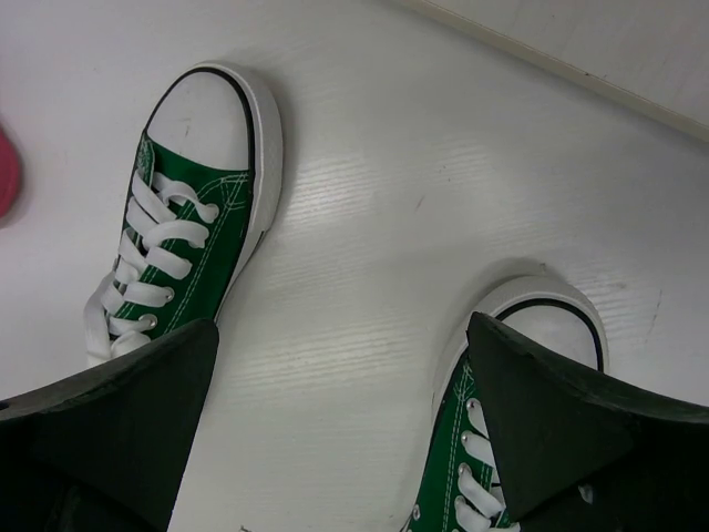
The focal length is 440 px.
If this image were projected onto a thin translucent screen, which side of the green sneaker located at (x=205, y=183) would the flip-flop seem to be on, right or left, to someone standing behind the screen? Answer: right
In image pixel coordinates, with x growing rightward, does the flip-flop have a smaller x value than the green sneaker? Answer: yes
